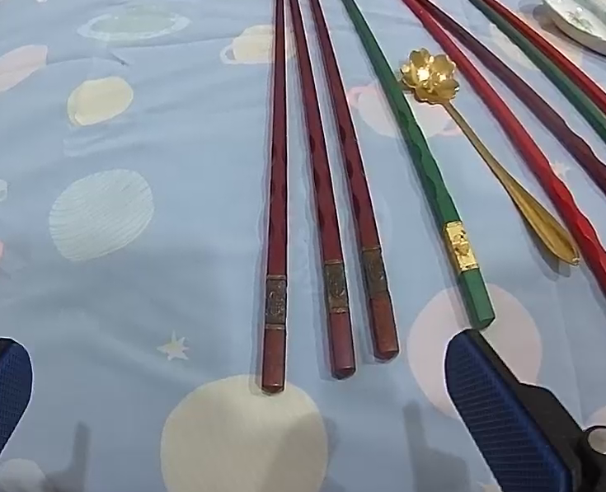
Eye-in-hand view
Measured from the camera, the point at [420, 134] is 0.202 meters away.
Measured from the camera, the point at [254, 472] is 0.147 meters away.
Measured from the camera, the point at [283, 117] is 0.216 meters away.
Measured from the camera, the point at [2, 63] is 0.257 meters away.
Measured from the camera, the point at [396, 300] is 0.173 meters away.
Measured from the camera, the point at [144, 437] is 0.152 meters away.
